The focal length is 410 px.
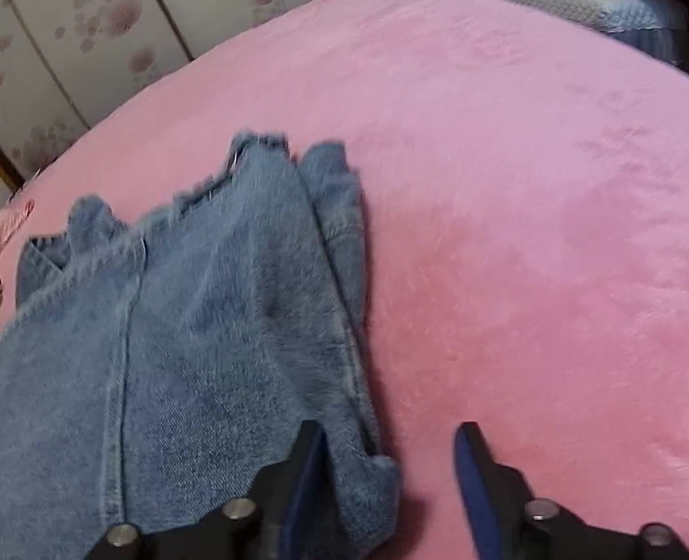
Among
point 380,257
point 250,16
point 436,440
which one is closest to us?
point 436,440

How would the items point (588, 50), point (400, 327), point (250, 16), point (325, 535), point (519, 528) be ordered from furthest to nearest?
point (250, 16)
point (588, 50)
point (400, 327)
point (325, 535)
point (519, 528)

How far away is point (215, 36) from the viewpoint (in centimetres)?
167.5

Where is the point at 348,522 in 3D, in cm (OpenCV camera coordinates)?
(0.0, 6.5, 9.4)

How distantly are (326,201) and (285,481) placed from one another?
132 millimetres

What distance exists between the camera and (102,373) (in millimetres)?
180

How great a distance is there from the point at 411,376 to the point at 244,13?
2.10 metres

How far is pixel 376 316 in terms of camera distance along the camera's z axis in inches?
6.02

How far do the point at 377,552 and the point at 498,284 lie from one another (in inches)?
4.01

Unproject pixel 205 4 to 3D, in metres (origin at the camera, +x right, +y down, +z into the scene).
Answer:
(-0.715, -1.367, 1.548)

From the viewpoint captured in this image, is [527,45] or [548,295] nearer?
[548,295]

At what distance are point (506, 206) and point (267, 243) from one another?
0.10m

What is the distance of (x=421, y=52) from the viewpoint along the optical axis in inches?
13.01

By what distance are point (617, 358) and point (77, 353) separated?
0.28 meters

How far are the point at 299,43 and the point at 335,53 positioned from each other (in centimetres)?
19.6

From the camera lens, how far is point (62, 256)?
328 mm

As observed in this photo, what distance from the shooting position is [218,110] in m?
0.46

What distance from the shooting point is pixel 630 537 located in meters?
0.06

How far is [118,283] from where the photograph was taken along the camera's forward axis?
23.7 cm

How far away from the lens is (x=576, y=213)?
0.15 meters

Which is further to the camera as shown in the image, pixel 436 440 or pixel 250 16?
pixel 250 16

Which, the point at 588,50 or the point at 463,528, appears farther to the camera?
the point at 588,50

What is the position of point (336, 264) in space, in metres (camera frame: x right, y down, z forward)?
(-0.003, -0.006, 0.165)
